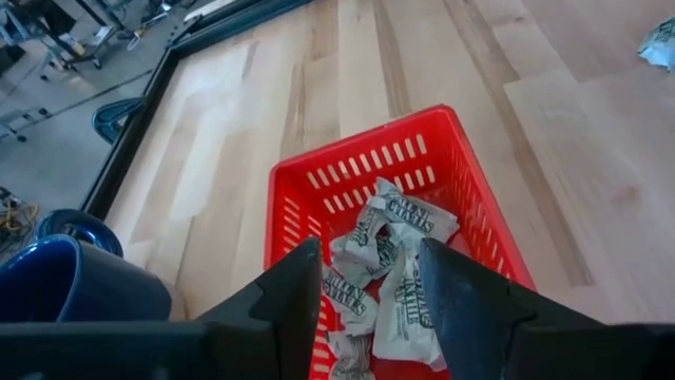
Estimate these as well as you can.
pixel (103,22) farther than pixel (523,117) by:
125.4 inches
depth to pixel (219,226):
11.2 inches
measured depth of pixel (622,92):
8.3 inches
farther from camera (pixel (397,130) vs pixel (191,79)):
pixel (191,79)
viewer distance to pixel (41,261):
8.6 inches
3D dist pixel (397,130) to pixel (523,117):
3.9 inches
